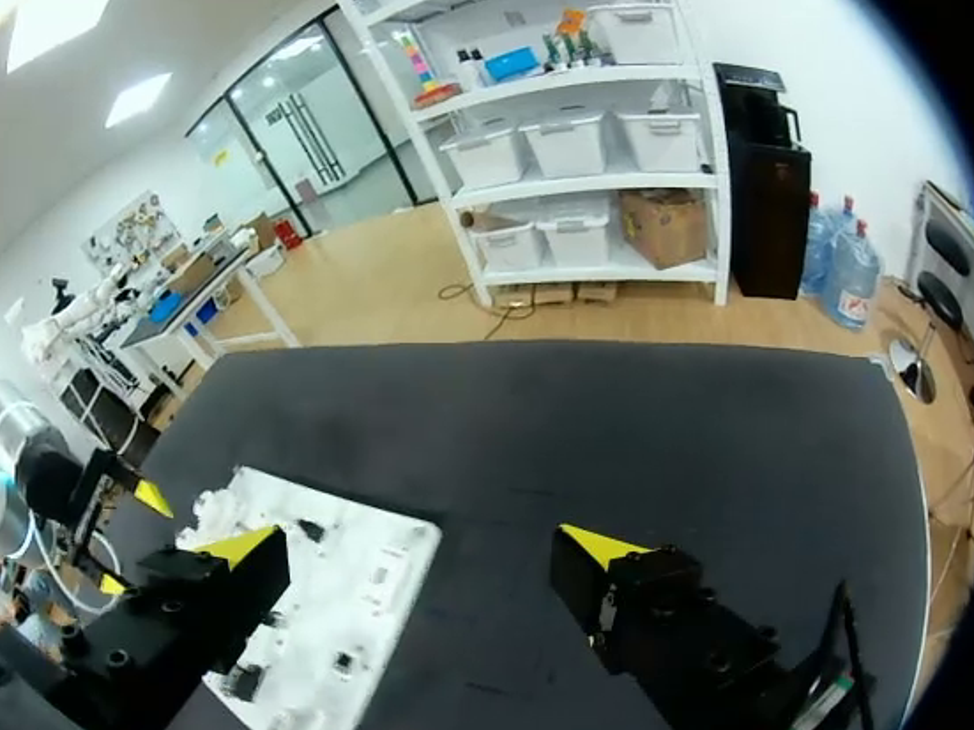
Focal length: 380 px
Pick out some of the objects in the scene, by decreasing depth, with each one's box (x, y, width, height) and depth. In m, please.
1. cardboard box: [244, 214, 34, 35], 3.183 m
2. cardboard box: [168, 253, 48, 44], 1.531 m
3. white storage bin: [474, 223, 70, 49], 1.431 m
4. cardboard box: [576, 281, 43, 23], 1.377 m
5. white metal shelf: [483, 240, 235, 46], 1.287 m
6. white storage bin: [537, 194, 75, 73], 1.263 m
7. white storage bin: [438, 118, 87, 71], 1.141 m
8. cardboard box: [619, 189, 88, 81], 1.054 m
9. white metal shelf: [453, 154, 265, 55], 0.982 m
10. white storage bin: [520, 106, 86, 73], 0.964 m
11. white storage bin: [617, 111, 83, 60], 0.796 m

